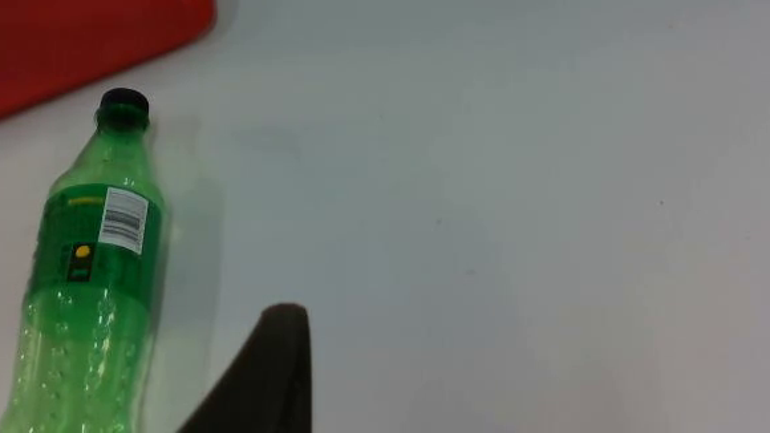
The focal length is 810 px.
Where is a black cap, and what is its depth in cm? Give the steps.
Position in the image: (121, 94)
Opposite edges: (103, 95), (147, 103)
Apparent size = √((147 − 103)² + (103 − 95)²) = 45 px
Actual size ≈ 2.7 cm
Depth = focal length × actual size / apparent size = 810 × 2.7 / 45 = 48.6 cm
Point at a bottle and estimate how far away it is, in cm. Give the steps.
Position in the image: (85, 336)
Opposite edges: (34, 254), (154, 280)
Apparent size = √((154 − 34)² + (280 − 254)²) = 123 px
Actual size ≈ 5.9 cm
Depth = focal length × actual size / apparent size = 810 × 5.9 / 123 = 38.9 cm
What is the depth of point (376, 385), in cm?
40.4
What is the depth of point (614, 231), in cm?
45.0
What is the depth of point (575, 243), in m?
0.45
